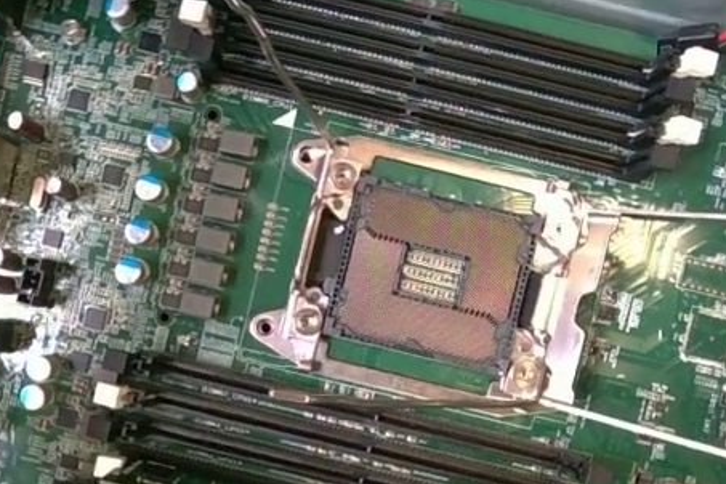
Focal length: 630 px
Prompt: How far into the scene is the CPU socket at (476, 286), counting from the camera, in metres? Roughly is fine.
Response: 0.20 metres.

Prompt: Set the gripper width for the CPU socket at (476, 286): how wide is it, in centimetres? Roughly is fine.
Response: 9 centimetres.

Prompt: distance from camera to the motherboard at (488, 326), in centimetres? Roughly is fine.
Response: 20 centimetres.

